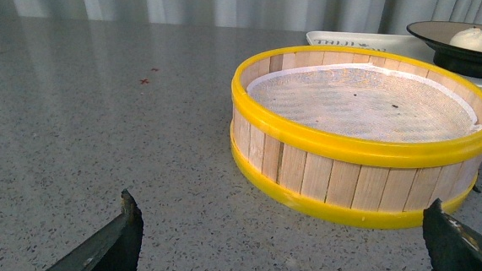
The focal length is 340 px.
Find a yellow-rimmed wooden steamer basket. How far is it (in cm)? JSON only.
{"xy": [343, 179], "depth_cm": 21.6}
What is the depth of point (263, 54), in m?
0.349
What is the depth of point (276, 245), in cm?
21.7
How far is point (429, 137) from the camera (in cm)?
28.9
